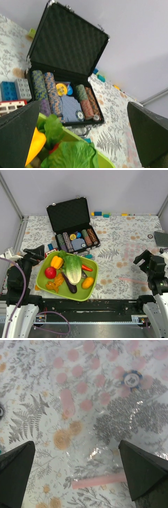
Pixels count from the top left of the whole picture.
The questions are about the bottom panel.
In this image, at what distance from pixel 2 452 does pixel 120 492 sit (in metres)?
0.320

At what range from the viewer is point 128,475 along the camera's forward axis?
0.418 ft

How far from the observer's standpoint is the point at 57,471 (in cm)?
33.3

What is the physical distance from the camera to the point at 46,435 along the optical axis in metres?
0.354

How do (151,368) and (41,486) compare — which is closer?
(151,368)

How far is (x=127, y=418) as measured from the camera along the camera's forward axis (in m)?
0.289

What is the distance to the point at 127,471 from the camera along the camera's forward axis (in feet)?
0.426

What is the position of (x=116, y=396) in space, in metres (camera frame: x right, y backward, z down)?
(0.063, -0.302, -0.054)

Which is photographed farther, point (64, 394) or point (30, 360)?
point (30, 360)

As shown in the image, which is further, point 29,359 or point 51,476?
point 29,359

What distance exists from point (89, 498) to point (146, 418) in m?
0.189

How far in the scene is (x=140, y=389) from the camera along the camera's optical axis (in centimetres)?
28.6

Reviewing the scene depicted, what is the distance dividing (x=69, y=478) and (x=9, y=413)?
243mm

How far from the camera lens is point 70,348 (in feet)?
1.166

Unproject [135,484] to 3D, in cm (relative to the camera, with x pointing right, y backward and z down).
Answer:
(3.8, -11.3, 4.5)

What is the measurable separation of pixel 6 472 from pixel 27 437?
301 mm

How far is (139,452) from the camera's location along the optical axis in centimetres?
11.2
